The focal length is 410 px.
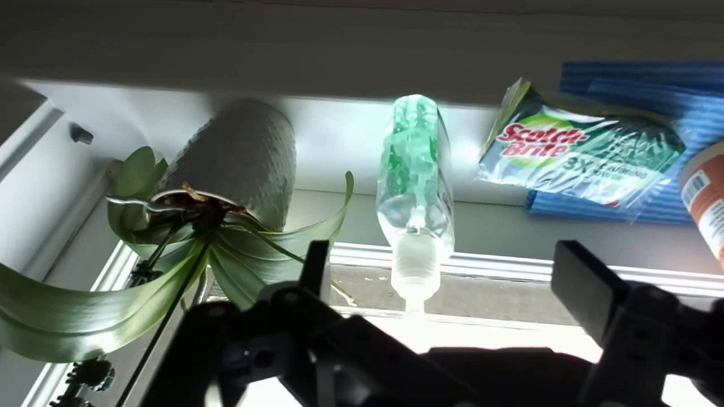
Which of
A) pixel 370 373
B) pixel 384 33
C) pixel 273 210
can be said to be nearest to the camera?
pixel 370 373

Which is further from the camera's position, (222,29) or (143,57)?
(222,29)

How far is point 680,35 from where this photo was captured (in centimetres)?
37.4

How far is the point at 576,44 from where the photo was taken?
369 mm

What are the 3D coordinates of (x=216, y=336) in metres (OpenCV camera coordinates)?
(-0.035, 0.030, 0.097)

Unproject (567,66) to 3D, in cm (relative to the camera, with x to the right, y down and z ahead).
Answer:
(13.6, -9.4, 27.9)

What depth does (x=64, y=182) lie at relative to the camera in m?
0.36

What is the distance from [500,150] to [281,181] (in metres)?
0.15

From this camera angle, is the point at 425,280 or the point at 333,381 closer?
the point at 333,381

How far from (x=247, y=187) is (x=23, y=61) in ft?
0.81

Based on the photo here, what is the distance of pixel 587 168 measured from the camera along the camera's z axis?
0.29 metres

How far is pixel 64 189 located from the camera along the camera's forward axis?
358 mm

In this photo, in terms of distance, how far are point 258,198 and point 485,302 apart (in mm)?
276

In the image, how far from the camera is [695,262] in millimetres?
331

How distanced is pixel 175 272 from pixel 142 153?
16.0 centimetres

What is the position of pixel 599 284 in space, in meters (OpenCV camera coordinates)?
(0.073, 0.024, 0.129)

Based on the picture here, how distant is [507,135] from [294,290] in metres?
0.21

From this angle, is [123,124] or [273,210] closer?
[273,210]

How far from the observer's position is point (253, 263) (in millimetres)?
259

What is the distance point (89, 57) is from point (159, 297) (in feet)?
0.79

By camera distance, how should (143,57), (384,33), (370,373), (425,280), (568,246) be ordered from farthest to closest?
(384,33)
(143,57)
(425,280)
(568,246)
(370,373)

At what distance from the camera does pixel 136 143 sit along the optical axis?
36.2 cm

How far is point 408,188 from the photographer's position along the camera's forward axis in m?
0.24
